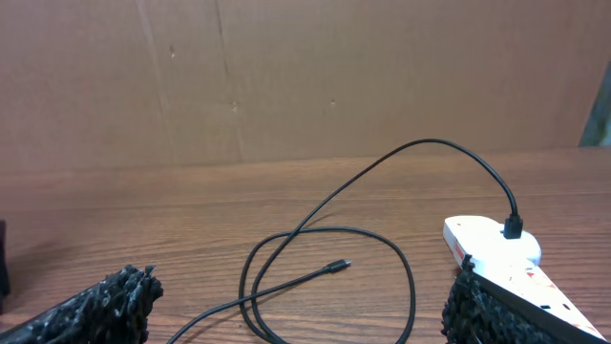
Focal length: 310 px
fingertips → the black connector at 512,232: 27.2 cm
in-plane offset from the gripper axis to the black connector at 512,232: 19.3 cm to the right / 9.9 cm down
